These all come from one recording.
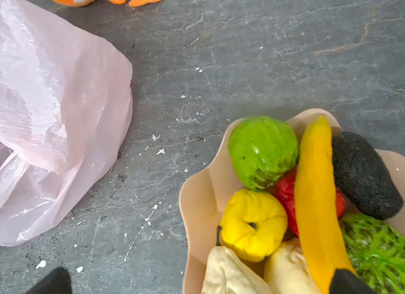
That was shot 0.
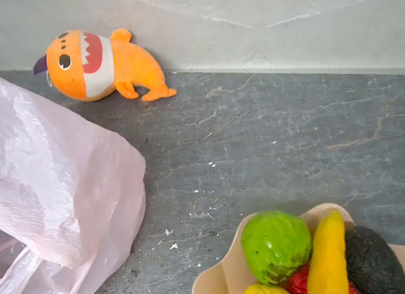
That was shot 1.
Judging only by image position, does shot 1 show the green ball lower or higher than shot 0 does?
lower
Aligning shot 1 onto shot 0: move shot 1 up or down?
up
